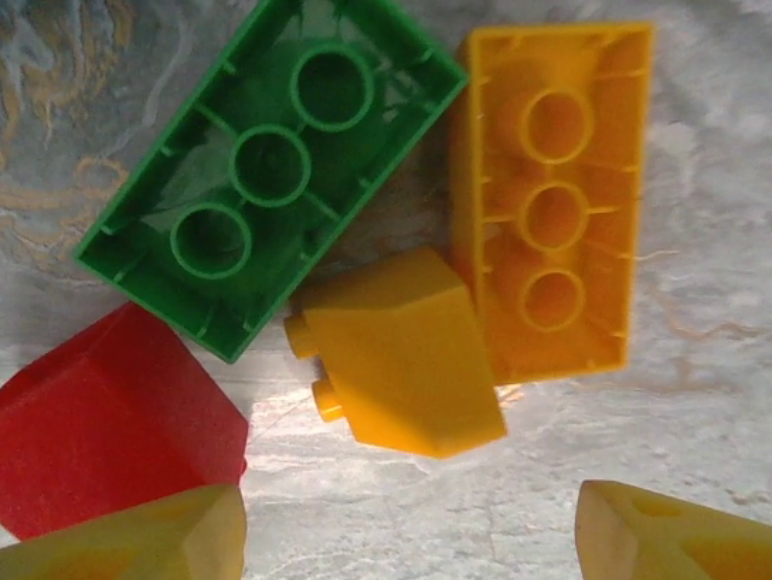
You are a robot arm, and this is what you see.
Q1. Is the small orange-yellow sloped brick near column 394, row 375 positioned more than 4 centimeters off the gripper's forward line of sight? True or false?
A1. False.

Q2. Out of reach or not: with a 8.6 centimeters straight-line reach from the fingertips, is the long orange-yellow brick near column 553, row 197 out of reach? True or false?
A2. False.

Q3. As seen in the picture, which way should the gripper move horizontally to make room between itself and the red brick near column 89, row 424?
A3. right

Q4. In the wrist camera image, does the small orange-yellow sloped brick near column 394, row 375 need to be moved right or left to be at the green brick near column 274, row 155?
A4. left

Q5. In the image, is the long orange-yellow brick near column 553, row 197 down or up with respect to the red brick near column 89, row 424?
A5. up

Q6. Suppose the gripper extends 6 centimeters forward. Do the fingertips end up short of the point level with the green brick near column 274, row 155? True or false?
A6. False.

Q7. Picture-wise, is the green brick near column 274, row 155 up or down from the red brick near column 89, row 424?
A7. up

